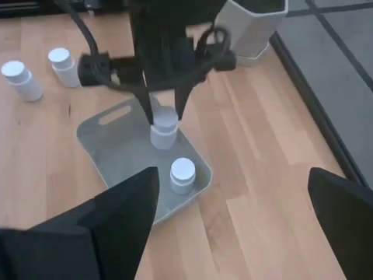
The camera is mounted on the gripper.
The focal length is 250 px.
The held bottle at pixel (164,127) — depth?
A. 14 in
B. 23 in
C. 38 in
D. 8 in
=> A. 14 in
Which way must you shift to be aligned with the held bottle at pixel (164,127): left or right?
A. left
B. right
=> A. left
